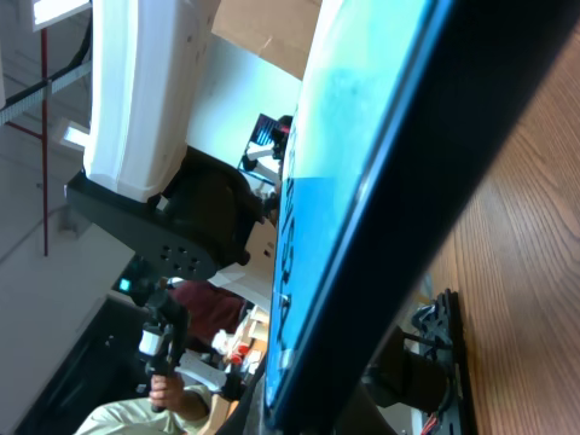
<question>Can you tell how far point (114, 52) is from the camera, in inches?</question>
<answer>8.7 in</answer>
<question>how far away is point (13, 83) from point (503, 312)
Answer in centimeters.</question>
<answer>348.1 cm</answer>
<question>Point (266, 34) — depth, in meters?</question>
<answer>0.791 m</answer>
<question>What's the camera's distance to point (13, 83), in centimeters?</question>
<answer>291.9 cm</answer>
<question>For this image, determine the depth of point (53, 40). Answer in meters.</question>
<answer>2.997 m</answer>
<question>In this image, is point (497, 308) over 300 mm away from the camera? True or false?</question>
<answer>True</answer>
